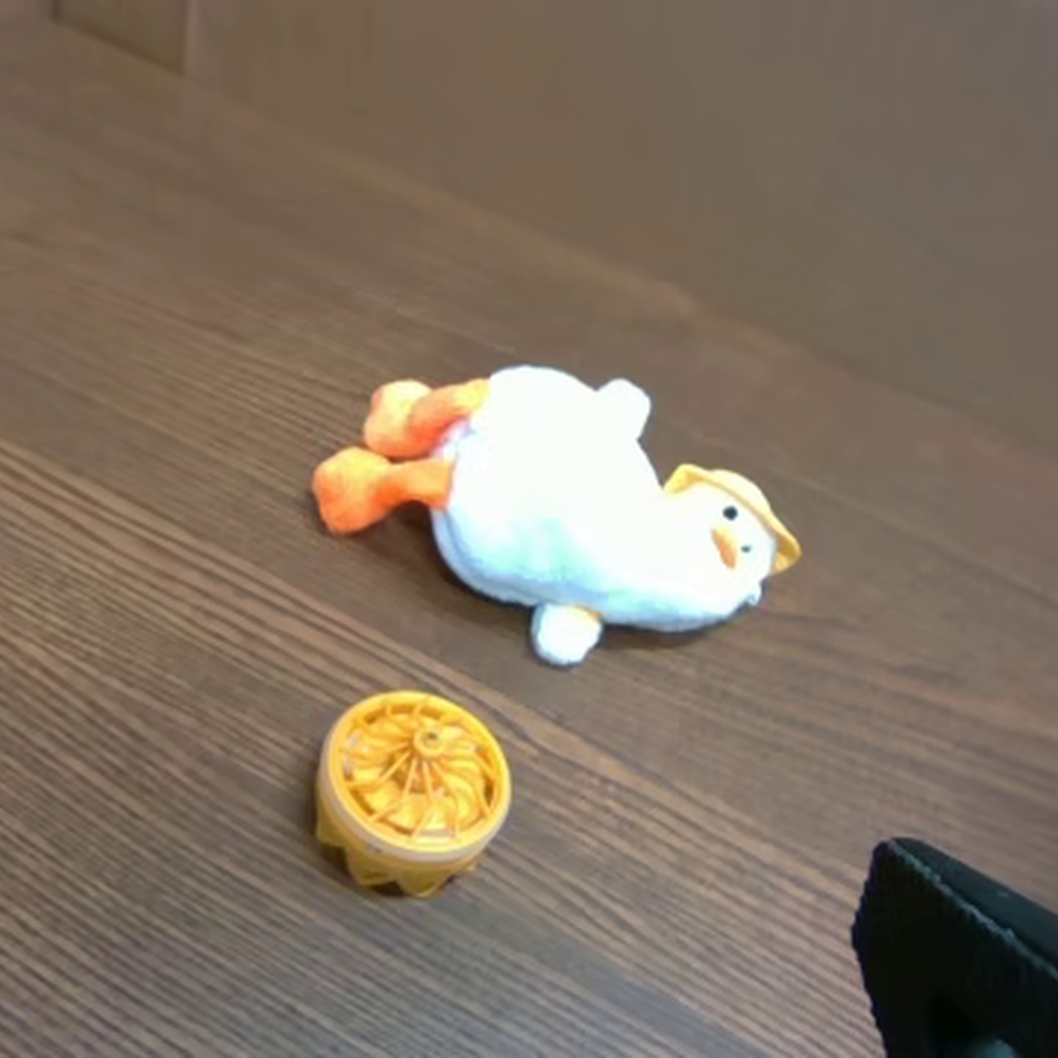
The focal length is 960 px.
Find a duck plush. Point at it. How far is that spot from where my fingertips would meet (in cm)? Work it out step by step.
Where the fingertips would meet: at (390, 870), depth: about 9.5 cm
Duck plush: at (583, 542), depth: about 30.9 cm
Forward = object depth - fingertip depth = 30.9 - 9.5 = 21.4 cm
Right of the fingertips: about 6.0 cm
Down from the fingertips: about -3.1 cm
Straight-line distance = sqrt(forward^2 + right^2 + down^2) = sqrt(21.4^2 + 6.0^2 + (-3.1)^2) = 22.4 cm
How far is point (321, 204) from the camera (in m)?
0.553
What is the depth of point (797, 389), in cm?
53.3
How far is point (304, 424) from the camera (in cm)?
39.3
